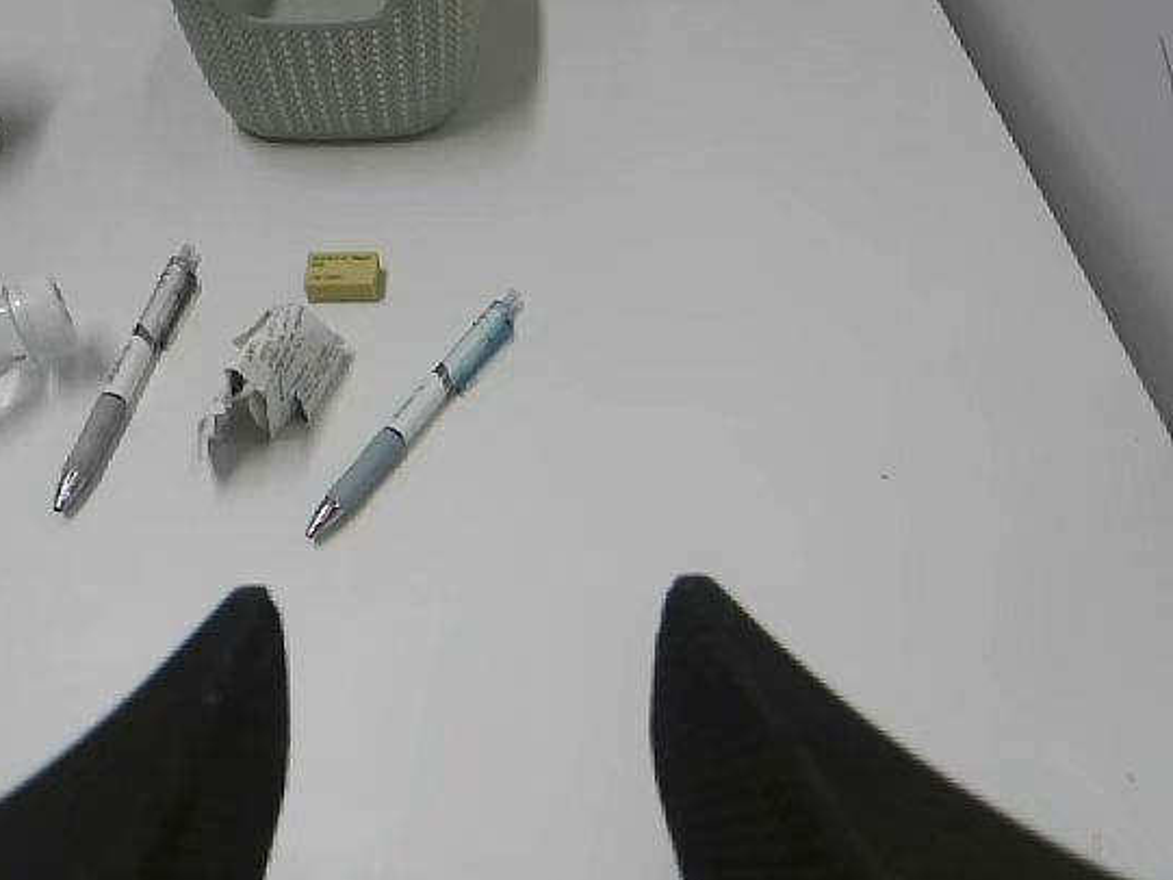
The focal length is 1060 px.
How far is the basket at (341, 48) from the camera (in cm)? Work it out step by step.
Actual span ≈ 13.2 cm
Edges: (194, 50), (475, 50)
Apparent span = 475 - 194 = 281 px
Depth = focal length * actual span / apparent span = 1060 * 13.2 / 281 = 49.8 cm
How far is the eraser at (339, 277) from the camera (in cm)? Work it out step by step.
Actual span ≈ 3.4 cm
Edges: (306, 277), (382, 277)
Apparent span = 382 - 306 = 76 px
Depth = focal length * actual span / apparent span = 1060 * 3.4 / 76 = 47.4 cm
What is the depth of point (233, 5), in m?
0.469
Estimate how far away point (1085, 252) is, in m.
0.497
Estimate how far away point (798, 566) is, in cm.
37.9
